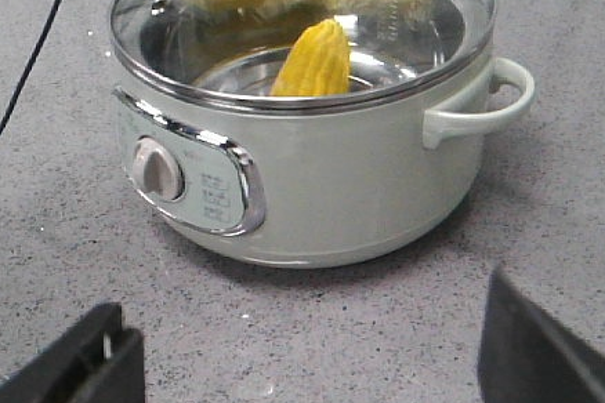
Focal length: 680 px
Would shifting the corn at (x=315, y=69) to the left, in the camera's view, reduce its clearance from the lid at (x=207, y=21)?
(a) yes
(b) no
Answer:
(a)
If a banner gradually covered the image from the top down, which of the corn or the silver knob would be hidden first?
(a) the corn
(b) the silver knob
Answer:
(a)
Scanning the photo from left to right, which object comes up first: the lid or the corn?
(a) the corn
(b) the lid
Answer:
(b)
From which side should air be blown at the silver knob to move it away from the photo's middle, right or left?
(a) right
(b) left
Answer:
(a)
In normalised coordinates running from -1 at the right edge to +1 at the left edge, is the silver knob's horizontal coordinate positive or negative?
(a) negative
(b) positive
Answer:
(b)
